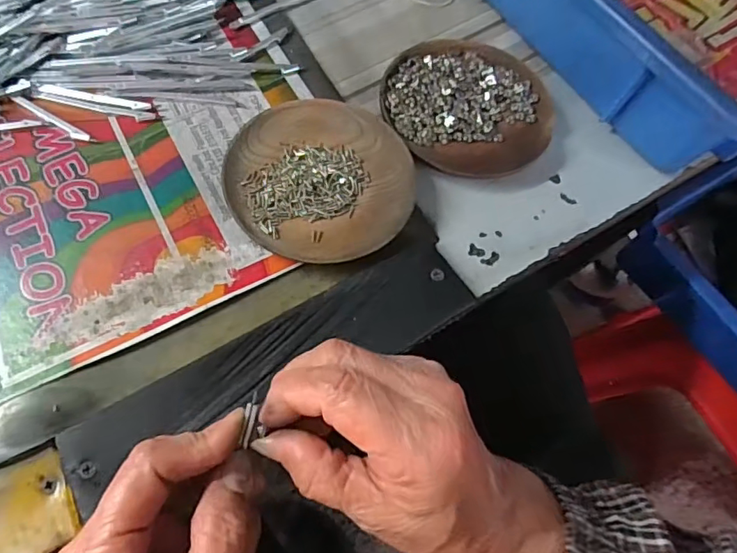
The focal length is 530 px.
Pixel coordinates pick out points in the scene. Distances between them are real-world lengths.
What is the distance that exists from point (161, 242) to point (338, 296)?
11.1 centimetres

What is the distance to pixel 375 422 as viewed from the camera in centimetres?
19.7

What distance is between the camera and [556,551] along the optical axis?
24.6 cm

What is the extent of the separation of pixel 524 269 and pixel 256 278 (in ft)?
0.539

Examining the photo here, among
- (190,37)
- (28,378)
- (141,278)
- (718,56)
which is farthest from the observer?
(718,56)

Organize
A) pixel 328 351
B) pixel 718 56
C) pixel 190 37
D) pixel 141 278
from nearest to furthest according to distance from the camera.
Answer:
pixel 328 351 < pixel 141 278 < pixel 190 37 < pixel 718 56

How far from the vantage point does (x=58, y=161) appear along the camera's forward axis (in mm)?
313

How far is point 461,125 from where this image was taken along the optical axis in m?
0.367

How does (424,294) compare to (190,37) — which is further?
(190,37)

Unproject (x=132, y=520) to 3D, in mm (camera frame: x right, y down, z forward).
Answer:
(-84, 86, 188)

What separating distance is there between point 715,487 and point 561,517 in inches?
34.71

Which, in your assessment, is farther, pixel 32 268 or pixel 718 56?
pixel 718 56

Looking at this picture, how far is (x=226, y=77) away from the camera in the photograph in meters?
0.354

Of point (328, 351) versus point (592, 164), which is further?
point (592, 164)

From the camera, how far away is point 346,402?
19.8 centimetres

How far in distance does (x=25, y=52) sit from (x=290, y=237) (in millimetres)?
227

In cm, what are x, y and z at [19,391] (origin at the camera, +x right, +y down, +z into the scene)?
(-17.9, 5.9, 25.9)

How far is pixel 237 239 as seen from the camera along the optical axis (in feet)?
1.031

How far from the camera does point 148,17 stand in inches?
13.62

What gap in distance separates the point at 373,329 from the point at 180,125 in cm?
18.5

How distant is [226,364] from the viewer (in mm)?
280

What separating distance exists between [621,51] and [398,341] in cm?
22.8

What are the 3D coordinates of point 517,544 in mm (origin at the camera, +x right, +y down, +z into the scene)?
(58, 107, 236)
